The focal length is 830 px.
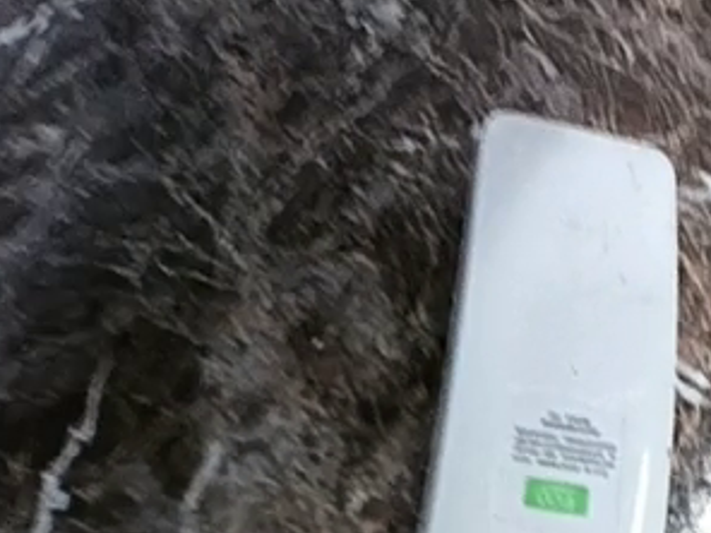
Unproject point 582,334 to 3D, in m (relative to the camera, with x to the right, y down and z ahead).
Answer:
(0.053, 0.015, 0.188)

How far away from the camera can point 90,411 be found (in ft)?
0.622

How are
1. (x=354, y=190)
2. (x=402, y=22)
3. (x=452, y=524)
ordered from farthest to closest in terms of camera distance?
(x=402, y=22) > (x=354, y=190) > (x=452, y=524)

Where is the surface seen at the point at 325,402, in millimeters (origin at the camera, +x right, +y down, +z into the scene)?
(-7, 32, 195)

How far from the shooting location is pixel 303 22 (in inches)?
9.79

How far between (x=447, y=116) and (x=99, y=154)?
0.326 feet

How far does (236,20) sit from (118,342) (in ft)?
0.361

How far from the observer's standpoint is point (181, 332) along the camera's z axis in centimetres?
20.1

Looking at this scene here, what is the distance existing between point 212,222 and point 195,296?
22mm

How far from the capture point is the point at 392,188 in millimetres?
223

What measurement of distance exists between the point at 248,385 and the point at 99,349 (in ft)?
0.127

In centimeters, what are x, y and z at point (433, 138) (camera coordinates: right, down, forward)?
(2.2, -3.6, 23.2)

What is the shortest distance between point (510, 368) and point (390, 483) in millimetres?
39

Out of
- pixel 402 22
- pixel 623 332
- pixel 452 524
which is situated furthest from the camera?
pixel 402 22

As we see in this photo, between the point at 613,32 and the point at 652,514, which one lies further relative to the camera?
the point at 613,32

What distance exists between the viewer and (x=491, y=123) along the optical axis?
0.216m

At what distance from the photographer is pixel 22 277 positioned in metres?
0.204

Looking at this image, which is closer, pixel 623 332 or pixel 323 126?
pixel 623 332

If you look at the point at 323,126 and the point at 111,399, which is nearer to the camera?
the point at 111,399

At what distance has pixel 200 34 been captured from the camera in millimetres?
244

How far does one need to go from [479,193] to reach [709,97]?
0.333 feet

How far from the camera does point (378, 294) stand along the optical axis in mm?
209

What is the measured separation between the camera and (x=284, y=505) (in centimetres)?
18.3
